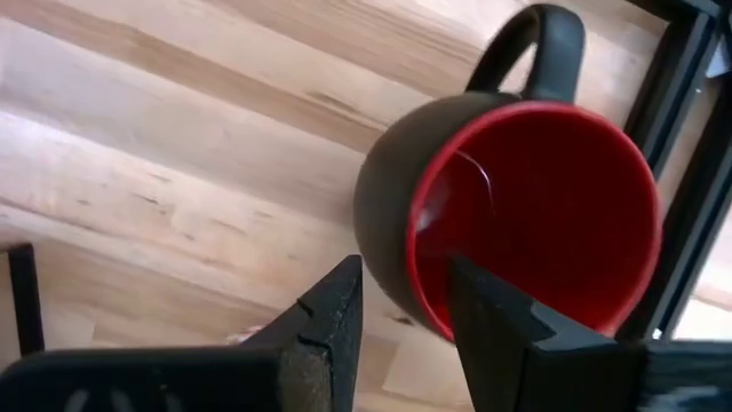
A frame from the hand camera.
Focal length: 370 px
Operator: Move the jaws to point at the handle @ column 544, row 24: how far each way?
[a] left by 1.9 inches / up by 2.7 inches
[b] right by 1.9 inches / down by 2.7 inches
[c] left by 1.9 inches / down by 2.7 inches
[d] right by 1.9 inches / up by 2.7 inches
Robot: d
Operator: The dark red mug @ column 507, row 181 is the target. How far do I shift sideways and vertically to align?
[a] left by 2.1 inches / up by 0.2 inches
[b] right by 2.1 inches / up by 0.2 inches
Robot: b
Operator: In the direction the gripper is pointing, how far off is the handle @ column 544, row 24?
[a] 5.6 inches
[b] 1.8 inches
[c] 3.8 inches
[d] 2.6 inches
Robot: b
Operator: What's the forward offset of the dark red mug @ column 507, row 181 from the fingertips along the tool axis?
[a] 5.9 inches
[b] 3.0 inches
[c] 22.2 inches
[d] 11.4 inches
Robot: b
